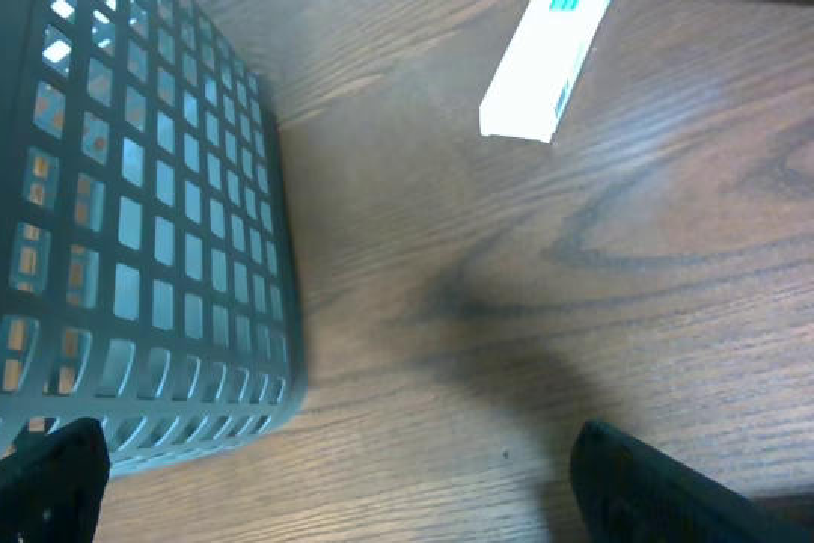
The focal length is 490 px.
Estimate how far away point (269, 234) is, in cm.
36.6
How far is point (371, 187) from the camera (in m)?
0.396
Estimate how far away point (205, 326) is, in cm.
25.9
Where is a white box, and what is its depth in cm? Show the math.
Pixel: (543, 68)
Edges: (507, 50), (576, 80)
Apparent size = sqrt((576 - 507)^2 + (80 - 50)^2) = 75 px
Real size: about 5.3 cm
Depth = focal length * real size / apparent size = 490 * 5.3 / 75 = 34.6 cm
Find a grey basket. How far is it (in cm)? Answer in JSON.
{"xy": [122, 225], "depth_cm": 22.2}
